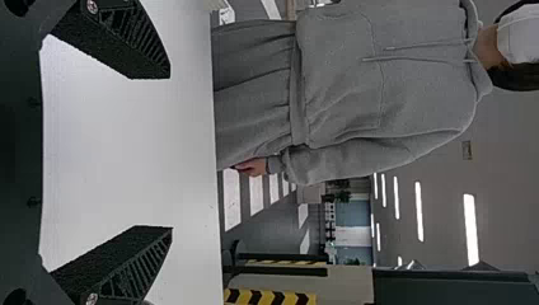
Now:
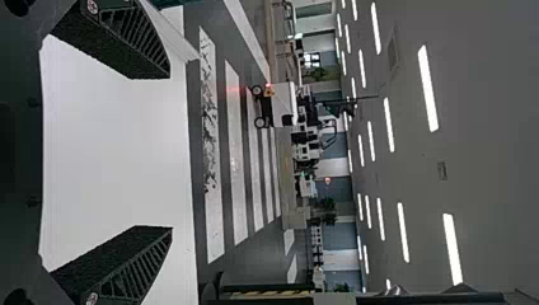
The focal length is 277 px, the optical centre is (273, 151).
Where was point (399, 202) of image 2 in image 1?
[417, 182]
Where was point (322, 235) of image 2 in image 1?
[335, 212]
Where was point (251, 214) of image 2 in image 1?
[267, 186]
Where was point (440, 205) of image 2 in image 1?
[461, 185]
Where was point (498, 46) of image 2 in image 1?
out of view
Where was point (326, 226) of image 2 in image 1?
[339, 203]
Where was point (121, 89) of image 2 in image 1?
hidden
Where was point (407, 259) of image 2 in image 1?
[421, 238]
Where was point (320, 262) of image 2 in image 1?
[332, 237]
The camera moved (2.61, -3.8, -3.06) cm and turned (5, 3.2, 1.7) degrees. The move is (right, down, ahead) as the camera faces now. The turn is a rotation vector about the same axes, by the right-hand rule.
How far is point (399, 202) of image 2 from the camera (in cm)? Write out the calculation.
Same point in image 1: (417, 182)
Lens distortion: small
Without the rotation = (417, 182) rotated by (-5, -3.2, -1.7) degrees = (401, 202)
Parallax in x = 401 - 399 = 2 px, too small to triangulate
Depth ≈ 609.5 cm
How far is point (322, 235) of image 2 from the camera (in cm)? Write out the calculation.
Same point in image 1: (335, 212)
Lens distortion: small
Without the rotation = (335, 212) rotated by (-5, -3.2, -1.7) degrees = (322, 235)
Parallax in x = 322 - 322 = 0 px, too small to triangulate
Depth ≈ 1427.0 cm
